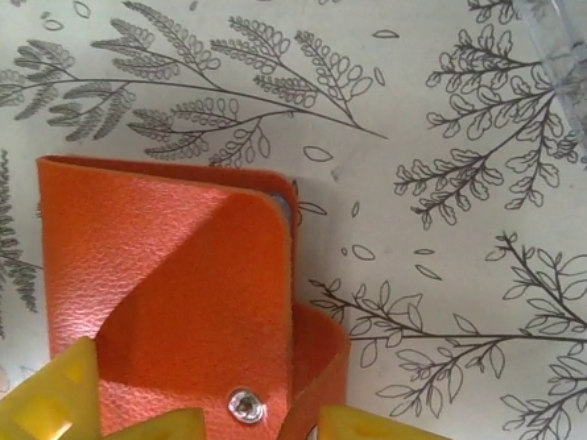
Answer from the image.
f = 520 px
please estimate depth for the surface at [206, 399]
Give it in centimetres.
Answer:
11.7 centimetres.
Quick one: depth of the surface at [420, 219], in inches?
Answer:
4.3 inches.
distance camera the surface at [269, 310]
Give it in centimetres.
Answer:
10.6 centimetres.
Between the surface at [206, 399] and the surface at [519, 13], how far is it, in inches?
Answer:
4.0 inches.
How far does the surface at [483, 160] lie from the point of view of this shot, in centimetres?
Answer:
10.2 centimetres.
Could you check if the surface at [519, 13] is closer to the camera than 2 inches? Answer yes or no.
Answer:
No.
